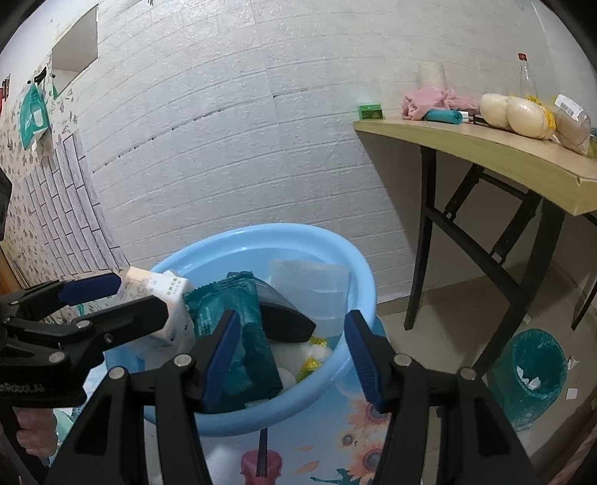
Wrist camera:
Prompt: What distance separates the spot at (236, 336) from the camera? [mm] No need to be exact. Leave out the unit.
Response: 108

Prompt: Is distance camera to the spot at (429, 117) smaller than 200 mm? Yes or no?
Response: No

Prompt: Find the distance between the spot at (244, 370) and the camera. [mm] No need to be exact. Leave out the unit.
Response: 118

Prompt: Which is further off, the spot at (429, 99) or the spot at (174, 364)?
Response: spot at (429, 99)

